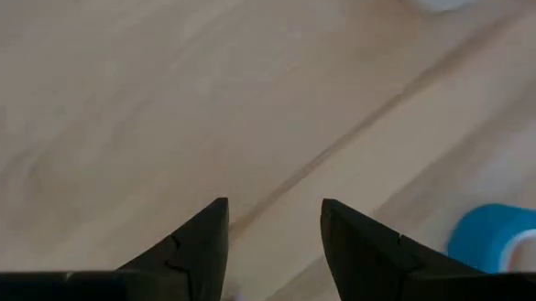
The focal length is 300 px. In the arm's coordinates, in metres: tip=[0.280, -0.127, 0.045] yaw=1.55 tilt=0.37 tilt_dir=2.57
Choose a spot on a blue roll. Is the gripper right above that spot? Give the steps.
Blue roll: at (495, 239)
Spot straight below the gripper: (245, 188)
Offset right in the picture ~ 0.124 m
Offset up in the picture ~ -0.025 m
Picture right, in the arm's axes = (cos(yaw), sin(yaw)) = (cos(1.55), sin(1.55)) = (0.021, 1.000)
Picture up, in the arm's axes = (-sin(yaw), cos(yaw)) = (-1.000, 0.021)
Move = offset right * picture right + offset up * picture up = 0.124 * (0.021, 1.000) + (-0.025) * (-1.000, 0.021) = (0.028, 0.123) m
Target = tip + move = (0.280, -0.127) + (0.028, 0.123) = (0.308, -0.004) m
Distance to move = sqrt(0.028**2 + 0.123**2) = 0.126 m
Lined up (within 0.02 m)? 0.126 >= 0.02, so no
